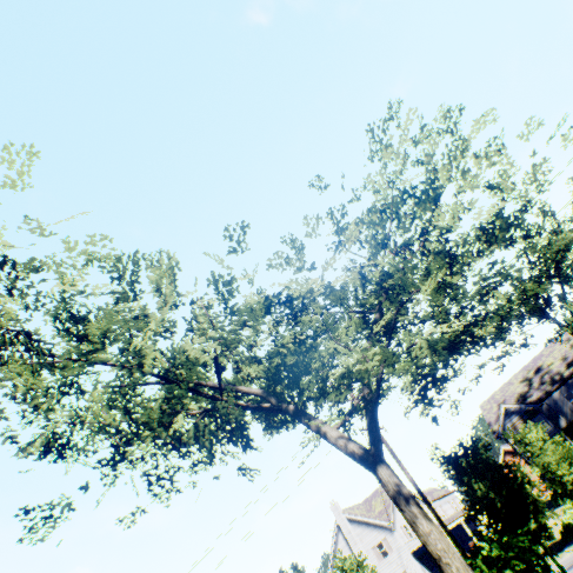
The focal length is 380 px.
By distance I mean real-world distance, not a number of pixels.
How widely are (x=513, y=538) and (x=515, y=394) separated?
3473 cm

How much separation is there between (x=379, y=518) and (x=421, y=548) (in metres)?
5.52

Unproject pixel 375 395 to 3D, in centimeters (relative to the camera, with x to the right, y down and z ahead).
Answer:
(209, 254, 832)

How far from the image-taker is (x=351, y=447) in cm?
834

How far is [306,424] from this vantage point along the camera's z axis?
31.3ft

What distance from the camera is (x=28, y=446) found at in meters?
11.2

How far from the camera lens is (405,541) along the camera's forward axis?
37.2m

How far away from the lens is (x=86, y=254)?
770cm

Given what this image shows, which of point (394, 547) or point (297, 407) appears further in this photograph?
point (394, 547)

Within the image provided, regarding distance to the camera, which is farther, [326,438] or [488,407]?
[488,407]

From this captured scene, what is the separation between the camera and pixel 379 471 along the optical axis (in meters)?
7.63

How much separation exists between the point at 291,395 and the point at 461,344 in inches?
237

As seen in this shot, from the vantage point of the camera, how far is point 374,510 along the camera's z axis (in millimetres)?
42135

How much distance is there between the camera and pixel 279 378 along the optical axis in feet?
36.6

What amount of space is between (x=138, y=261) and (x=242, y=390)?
4.49 metres

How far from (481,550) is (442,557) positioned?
4797mm

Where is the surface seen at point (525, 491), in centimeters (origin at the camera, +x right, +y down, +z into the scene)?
(808, 692, 1146)

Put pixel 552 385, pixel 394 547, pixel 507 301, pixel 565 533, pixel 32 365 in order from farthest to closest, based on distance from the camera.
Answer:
pixel 394 547
pixel 552 385
pixel 507 301
pixel 565 533
pixel 32 365

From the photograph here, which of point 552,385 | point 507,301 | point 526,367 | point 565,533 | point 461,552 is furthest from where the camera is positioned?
point 526,367

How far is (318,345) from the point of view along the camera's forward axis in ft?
40.8

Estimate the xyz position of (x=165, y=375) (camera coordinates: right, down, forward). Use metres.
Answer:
(-2.84, 2.18, 9.18)

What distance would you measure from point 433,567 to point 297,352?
1575 inches

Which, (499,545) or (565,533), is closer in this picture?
(499,545)
